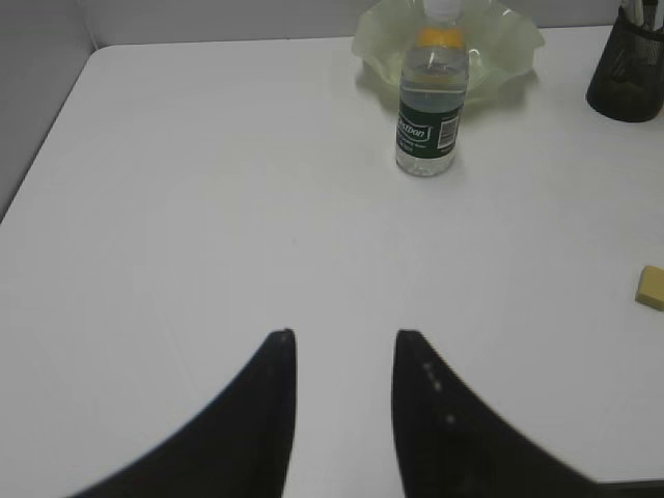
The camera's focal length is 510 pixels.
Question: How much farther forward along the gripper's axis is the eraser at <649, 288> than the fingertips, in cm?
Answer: 25.7 centimeters

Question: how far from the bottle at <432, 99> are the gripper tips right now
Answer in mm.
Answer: 360 millimeters

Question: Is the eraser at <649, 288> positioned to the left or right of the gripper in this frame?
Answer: Right

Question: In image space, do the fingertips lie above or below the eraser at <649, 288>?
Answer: Below

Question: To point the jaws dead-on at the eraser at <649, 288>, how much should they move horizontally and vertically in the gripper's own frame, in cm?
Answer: Right 24.2 centimeters; down 11.3 centimeters

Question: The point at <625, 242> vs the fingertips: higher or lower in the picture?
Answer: Higher

